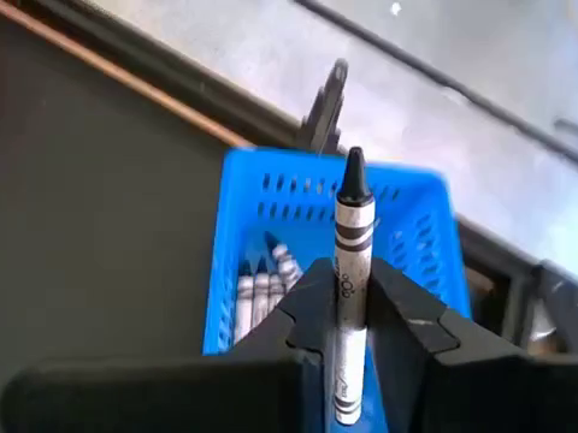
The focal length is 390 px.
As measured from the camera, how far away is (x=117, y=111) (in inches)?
9.73

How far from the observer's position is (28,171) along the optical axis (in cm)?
22.1

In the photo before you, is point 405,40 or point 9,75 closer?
point 9,75

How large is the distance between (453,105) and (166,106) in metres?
1.56

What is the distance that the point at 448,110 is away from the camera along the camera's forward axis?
154.7cm

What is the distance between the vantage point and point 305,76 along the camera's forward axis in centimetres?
139.3

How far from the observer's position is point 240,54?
1378 mm

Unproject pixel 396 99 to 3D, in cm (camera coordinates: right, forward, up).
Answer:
(42.1, 150.0, 45.7)

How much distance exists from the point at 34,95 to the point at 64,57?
0.111 feet

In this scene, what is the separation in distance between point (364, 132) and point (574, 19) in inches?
66.02

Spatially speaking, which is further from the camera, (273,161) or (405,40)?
(405,40)

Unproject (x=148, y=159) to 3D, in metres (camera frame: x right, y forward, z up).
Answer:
(-0.083, 0.239, 0.034)

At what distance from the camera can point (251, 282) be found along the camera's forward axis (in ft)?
0.67

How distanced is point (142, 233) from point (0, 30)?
0.16 m

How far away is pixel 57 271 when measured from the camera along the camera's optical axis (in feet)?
0.67

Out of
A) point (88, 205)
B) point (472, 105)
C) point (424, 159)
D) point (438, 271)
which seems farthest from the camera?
point (472, 105)

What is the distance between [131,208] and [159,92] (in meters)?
0.08

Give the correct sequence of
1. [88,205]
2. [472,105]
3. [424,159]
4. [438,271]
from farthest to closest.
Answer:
[472,105] → [424,159] → [88,205] → [438,271]

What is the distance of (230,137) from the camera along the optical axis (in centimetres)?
25.6

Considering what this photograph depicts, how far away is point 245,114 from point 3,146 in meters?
0.14

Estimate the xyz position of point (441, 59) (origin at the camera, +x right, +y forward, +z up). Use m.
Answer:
(0.666, 1.663, 0.686)

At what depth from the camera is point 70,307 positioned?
198 mm

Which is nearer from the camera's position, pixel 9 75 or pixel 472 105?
pixel 9 75
